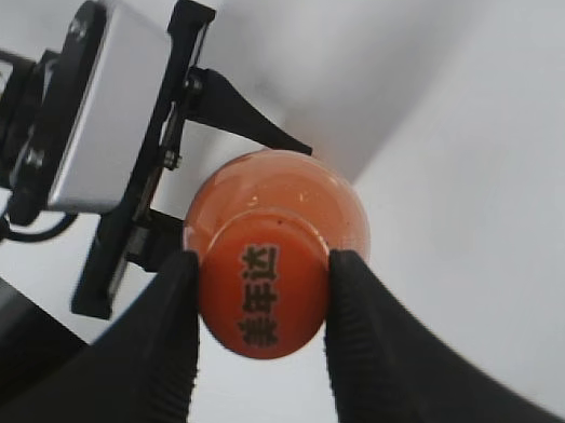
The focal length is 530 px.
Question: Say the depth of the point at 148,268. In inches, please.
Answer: 10.2 inches.

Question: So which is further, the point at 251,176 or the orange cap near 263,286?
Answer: The point at 251,176.

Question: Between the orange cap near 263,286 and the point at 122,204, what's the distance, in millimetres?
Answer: 152 millimetres.

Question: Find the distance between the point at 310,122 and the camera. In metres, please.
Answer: 0.346 metres.

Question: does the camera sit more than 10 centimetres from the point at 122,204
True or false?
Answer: True.

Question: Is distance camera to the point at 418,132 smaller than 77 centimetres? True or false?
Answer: True.

